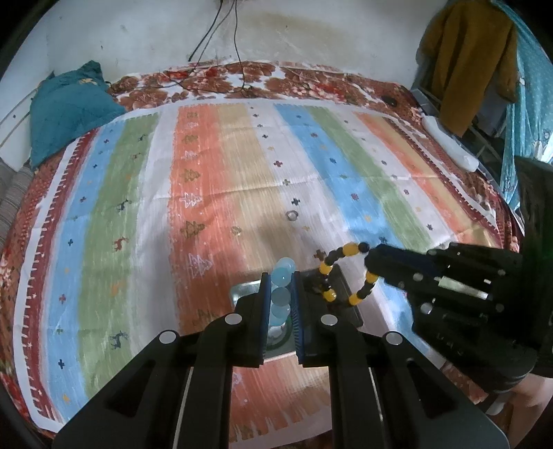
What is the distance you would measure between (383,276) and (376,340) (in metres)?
0.081

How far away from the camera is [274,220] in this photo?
367 mm

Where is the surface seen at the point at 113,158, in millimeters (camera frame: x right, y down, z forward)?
(-418, -174, 390)

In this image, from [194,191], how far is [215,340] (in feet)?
1.160

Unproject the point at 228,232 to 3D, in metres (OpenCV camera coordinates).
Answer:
(-0.083, 0.007, 0.337)

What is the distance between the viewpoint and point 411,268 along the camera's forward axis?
0.399 feet

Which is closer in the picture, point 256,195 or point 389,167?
point 256,195

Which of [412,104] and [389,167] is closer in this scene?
[389,167]

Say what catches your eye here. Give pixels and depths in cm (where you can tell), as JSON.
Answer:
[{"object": "striped spread", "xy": [214, 193], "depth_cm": 38.0}, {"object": "teal pillow", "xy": [69, 111]}]

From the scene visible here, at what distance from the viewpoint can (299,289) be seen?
0.104 metres

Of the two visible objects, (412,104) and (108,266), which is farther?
(412,104)

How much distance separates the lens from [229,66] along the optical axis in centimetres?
72.0

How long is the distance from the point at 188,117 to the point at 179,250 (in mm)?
432

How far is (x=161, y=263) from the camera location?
28.0 centimetres

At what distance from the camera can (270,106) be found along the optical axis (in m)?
0.630

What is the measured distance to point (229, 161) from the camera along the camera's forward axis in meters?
0.438

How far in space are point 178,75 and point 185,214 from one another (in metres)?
0.751

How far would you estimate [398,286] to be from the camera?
123mm
